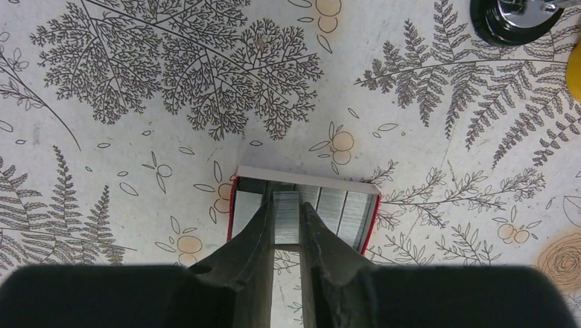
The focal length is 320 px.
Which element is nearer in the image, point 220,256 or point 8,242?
point 220,256

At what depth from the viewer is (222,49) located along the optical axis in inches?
5.45

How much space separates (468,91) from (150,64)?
0.471ft

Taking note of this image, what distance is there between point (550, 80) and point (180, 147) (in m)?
0.175

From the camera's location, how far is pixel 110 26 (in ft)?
0.438

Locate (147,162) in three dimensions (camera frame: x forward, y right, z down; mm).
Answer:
(152, -68, -1)

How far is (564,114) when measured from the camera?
155 mm

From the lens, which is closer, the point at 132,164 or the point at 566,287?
the point at 132,164

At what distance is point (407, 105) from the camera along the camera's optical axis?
150mm

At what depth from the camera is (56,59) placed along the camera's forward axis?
0.136m

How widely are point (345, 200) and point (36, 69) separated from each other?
14.8cm

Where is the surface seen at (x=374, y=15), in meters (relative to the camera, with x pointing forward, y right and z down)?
(0.137, 0.035, -0.063)

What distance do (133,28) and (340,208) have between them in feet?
0.392

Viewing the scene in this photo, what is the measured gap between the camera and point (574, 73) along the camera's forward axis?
0.474 ft

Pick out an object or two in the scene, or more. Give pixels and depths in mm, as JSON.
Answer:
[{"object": "open red-white staple box", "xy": [346, 210], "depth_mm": 153}]

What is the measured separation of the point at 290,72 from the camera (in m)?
0.143

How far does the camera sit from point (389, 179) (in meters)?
0.161
